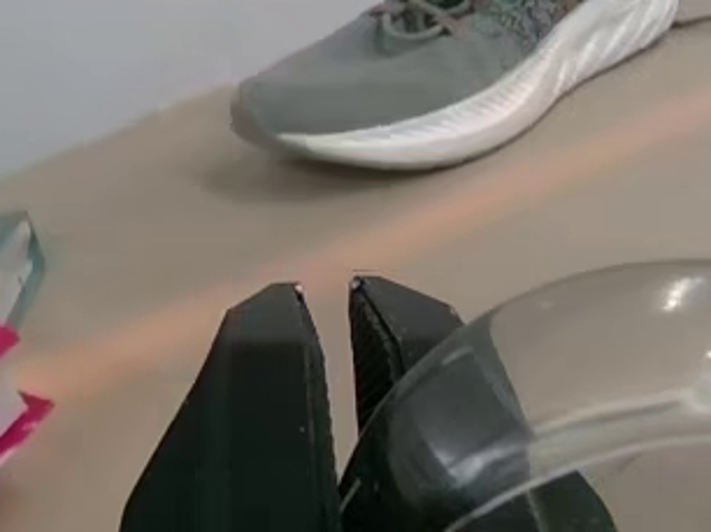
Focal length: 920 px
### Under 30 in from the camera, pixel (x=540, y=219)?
Yes.

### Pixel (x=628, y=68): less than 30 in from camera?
Yes.

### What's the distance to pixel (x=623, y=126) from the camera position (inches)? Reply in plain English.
About 16.8 in.

